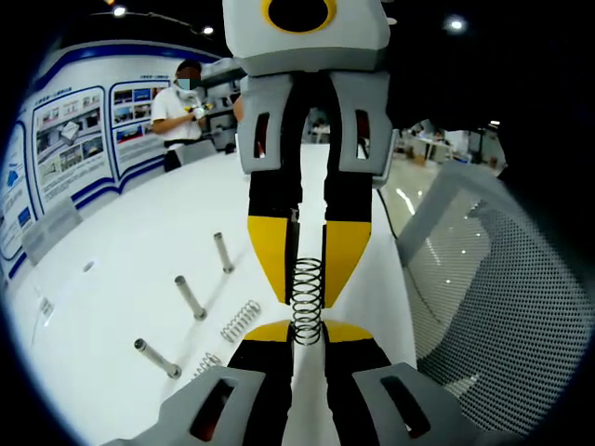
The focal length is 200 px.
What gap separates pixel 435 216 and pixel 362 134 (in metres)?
0.232

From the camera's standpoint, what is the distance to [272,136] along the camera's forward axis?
8.8cm

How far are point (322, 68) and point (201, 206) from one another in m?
0.474

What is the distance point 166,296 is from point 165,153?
141.4 centimetres

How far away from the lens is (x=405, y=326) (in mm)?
171

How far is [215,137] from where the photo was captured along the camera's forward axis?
2193mm

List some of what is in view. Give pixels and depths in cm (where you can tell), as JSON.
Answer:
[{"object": "person", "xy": [181, 111], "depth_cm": 110.9}, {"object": "grey mesh chair", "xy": [502, 280]}, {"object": "small steel spring", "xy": [307, 301]}]

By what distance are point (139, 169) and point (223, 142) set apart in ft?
3.727

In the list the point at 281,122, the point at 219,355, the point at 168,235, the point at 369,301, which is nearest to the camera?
the point at 281,122

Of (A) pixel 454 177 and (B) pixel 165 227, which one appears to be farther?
(B) pixel 165 227

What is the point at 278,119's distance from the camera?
8.7 centimetres

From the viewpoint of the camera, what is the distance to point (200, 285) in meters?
0.229

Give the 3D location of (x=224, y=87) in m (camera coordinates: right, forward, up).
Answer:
(-1.193, 2.255, 2.148)

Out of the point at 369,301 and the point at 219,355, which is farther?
the point at 369,301

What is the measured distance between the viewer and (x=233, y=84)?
2259 millimetres

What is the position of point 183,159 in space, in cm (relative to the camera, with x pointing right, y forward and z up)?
(-86.0, 116.9, 50.2)

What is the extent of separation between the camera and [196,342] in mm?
157

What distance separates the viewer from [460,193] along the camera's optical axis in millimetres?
207
